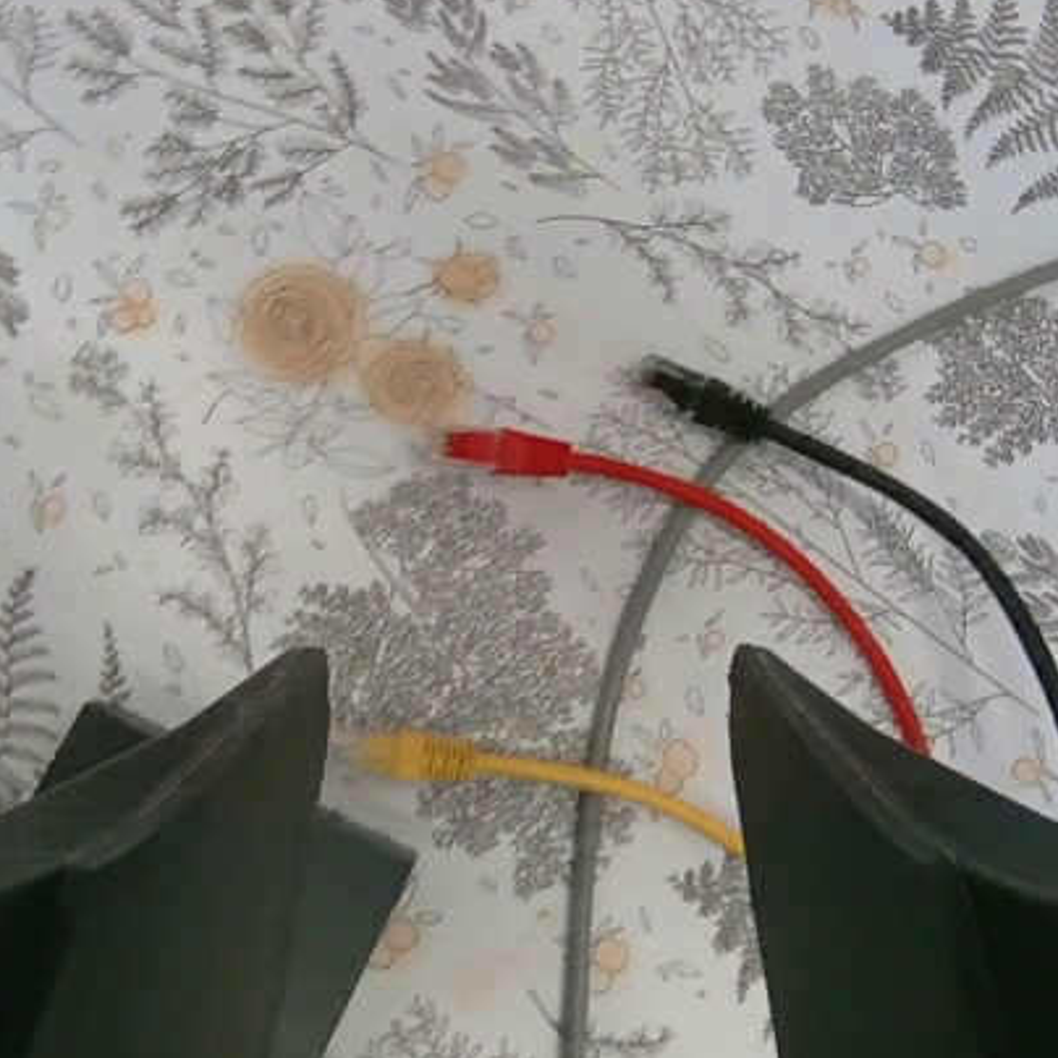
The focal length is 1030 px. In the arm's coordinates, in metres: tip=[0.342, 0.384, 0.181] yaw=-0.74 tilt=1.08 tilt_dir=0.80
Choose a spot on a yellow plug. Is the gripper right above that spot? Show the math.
Yellow plug: pixel (412, 755)
Going straight down, the gripper lands at: (500, 717)
Offset right in the image ≈ -0.025 m
Offset up in the image ≈ -0.012 m
Image right, in the arm's axes = (cos(yaw), sin(yaw)) = (cos(-0.74), sin(-0.74)) = (0.738, -0.674)
Image up, in the arm's axes = (-sin(yaw), cos(yaw)) = (0.674, 0.738)
Move = offset right × image right + offset up × image up = -0.025 × (0.738, -0.674) + (-0.012) × (0.674, 0.738) = (-0.027, 0.008) m
Goal = tip + move = (0.342, 0.384) + (-0.027, 0.008) = (0.315, 0.392) m
Length of the move = √((-0.027)² + 0.008²) = 0.028 m
Lined up (within 0.02 m)? 0.028 ≥ 0.02, so no
